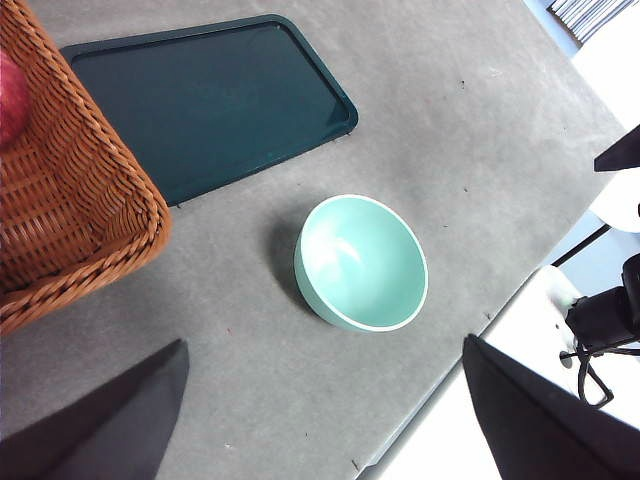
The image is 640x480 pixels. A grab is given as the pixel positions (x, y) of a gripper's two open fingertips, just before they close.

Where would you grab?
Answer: [[272, 295], [321, 266]]

